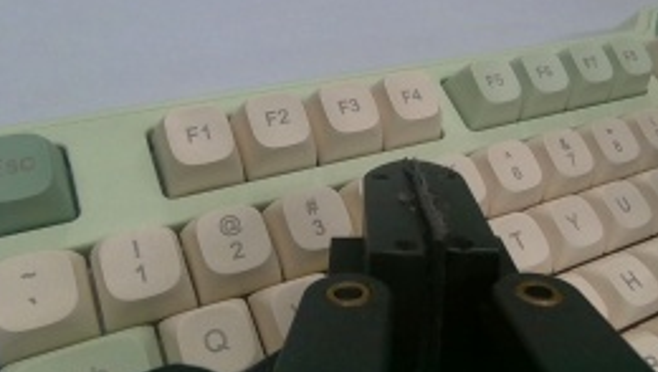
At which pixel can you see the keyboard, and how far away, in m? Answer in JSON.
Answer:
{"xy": [259, 137], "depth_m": 0.128}

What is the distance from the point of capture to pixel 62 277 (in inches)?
4.06

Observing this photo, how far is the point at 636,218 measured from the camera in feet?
0.47

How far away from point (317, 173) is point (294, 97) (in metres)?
0.02

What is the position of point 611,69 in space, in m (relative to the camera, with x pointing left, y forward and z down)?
(-0.090, 0.171, -0.037)

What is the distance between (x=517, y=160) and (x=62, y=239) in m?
0.11

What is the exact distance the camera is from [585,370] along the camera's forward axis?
0.187ft

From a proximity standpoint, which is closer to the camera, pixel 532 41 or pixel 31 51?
pixel 31 51

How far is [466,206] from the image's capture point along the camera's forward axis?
0.276 ft

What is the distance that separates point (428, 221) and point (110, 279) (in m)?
0.06

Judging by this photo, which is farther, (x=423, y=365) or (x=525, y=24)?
(x=525, y=24)

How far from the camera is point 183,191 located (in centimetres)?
12.6

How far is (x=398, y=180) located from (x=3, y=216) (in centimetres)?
7.8

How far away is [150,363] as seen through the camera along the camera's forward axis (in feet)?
0.33

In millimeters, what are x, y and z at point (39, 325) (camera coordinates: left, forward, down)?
(51, 99, 25)

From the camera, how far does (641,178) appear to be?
15.4 cm

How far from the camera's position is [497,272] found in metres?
0.08

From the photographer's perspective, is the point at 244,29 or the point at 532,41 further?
the point at 532,41
